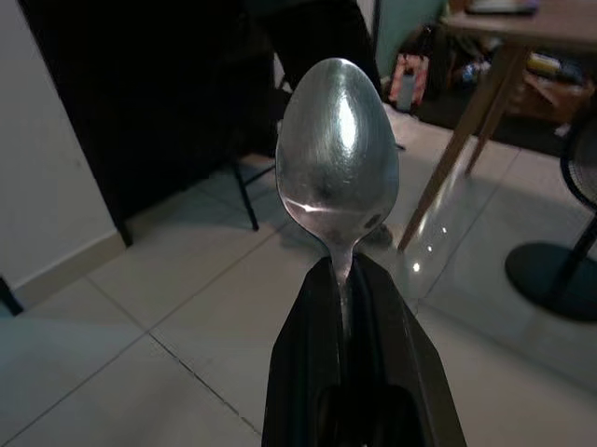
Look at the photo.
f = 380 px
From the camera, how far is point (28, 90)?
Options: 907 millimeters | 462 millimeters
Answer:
907 millimeters
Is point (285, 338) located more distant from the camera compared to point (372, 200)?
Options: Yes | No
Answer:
No
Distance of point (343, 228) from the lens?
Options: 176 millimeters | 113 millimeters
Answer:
113 millimeters
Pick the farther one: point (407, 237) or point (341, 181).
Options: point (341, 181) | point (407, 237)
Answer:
point (407, 237)
